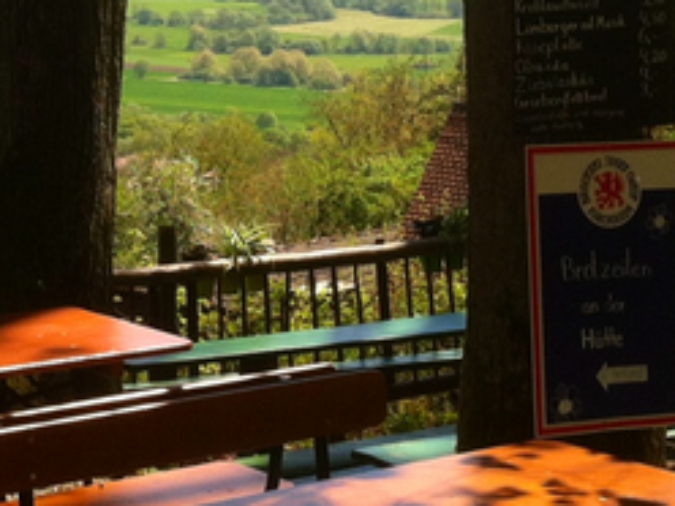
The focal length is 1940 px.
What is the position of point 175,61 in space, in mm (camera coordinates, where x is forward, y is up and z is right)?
(70798, 7018, -5889)

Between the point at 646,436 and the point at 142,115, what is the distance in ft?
161

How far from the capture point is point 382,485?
13.1ft

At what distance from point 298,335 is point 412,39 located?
71201mm

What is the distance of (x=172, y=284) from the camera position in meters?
7.50

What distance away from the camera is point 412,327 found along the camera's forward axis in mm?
7270

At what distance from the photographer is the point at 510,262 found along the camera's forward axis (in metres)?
4.25

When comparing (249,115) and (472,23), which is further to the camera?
(249,115)

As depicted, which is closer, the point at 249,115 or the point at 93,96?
the point at 93,96

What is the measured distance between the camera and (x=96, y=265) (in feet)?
21.6

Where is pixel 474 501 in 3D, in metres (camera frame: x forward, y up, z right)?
(3.92, -0.48, 0.26)

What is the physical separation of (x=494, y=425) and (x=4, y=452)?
4.01ft

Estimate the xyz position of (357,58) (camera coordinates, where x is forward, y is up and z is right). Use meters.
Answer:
(73.37, 7.31, 0.75)

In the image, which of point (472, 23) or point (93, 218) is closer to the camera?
point (472, 23)

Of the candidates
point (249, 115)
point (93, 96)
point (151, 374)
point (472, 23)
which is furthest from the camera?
point (249, 115)

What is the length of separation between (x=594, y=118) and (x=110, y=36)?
286cm

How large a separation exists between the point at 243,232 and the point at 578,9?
400 inches

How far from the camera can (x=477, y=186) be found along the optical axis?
14.1ft

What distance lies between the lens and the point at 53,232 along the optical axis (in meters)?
6.43

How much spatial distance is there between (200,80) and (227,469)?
63.2 meters

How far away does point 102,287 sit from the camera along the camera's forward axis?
21.8 feet

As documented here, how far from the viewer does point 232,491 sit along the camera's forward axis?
4.79 metres

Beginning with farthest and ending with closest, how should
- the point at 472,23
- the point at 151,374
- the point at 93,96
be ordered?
the point at 151,374, the point at 93,96, the point at 472,23
